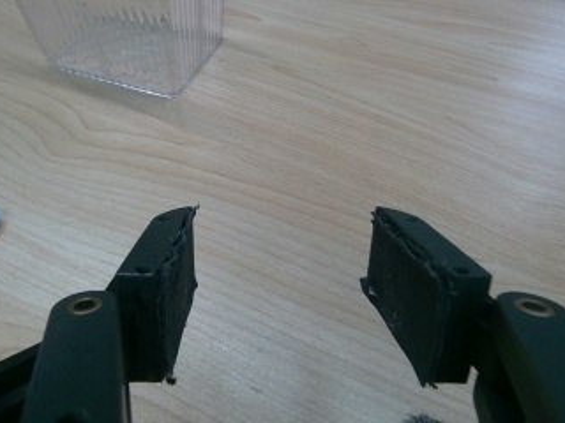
1. What is the depth value of the surface at (x=401, y=94)? Report lengths in mm.
Approximately 251mm
2. Checking: how far is the surface at (x=297, y=90) from my camera right now? Report lengths in mm.
Approximately 245mm
3. Need depth of the surface at (x=228, y=316) from the camera. Report lengths in mm.
Approximately 155mm
